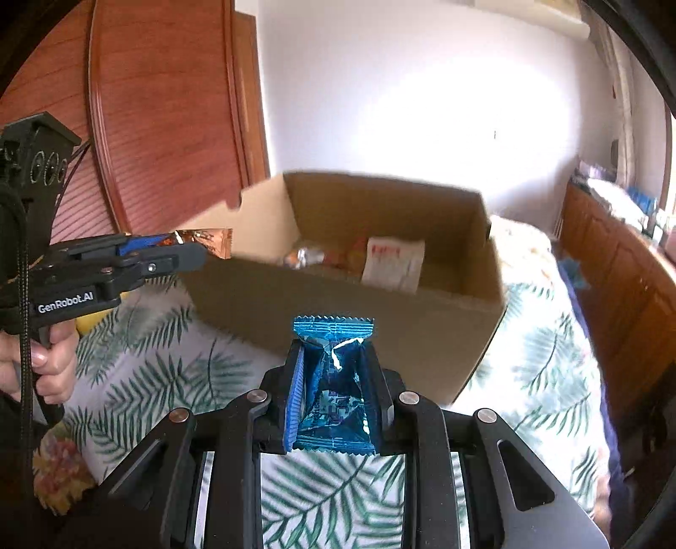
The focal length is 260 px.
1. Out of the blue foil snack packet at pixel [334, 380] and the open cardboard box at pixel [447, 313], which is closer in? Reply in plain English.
Closer: the blue foil snack packet
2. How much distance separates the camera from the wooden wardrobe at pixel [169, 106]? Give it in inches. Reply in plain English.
26.8 inches.
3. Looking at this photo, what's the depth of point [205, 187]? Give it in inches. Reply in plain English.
Its depth is about 38.8 inches.
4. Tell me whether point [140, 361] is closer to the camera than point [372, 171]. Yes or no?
Yes.
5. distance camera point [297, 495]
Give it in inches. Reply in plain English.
Close to 5.6 inches.
